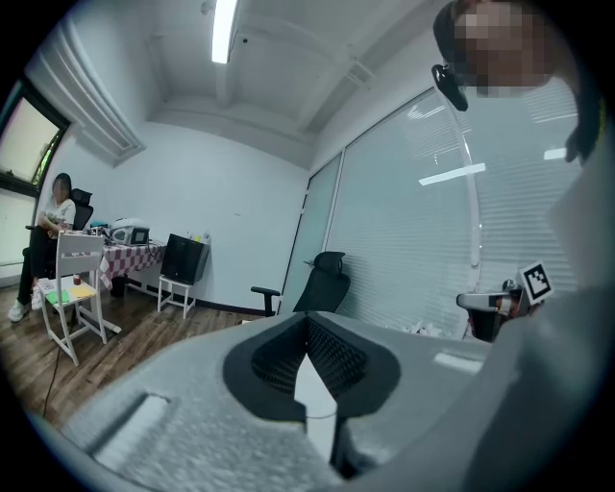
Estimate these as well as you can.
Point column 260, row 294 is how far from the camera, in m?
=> 2.07 meters
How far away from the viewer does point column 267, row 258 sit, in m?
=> 2.11 meters
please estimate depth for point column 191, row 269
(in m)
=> 1.35 meters
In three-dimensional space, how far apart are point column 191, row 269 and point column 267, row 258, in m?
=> 1.03 meters
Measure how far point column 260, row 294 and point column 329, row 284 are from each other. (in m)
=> 1.49 meters
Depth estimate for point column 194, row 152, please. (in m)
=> 1.62 meters
